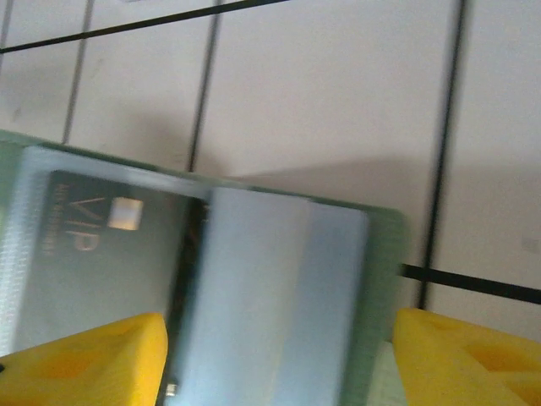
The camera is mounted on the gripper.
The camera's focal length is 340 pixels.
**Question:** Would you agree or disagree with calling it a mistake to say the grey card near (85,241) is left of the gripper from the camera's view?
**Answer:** disagree

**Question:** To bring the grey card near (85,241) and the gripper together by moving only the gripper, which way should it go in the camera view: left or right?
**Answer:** left

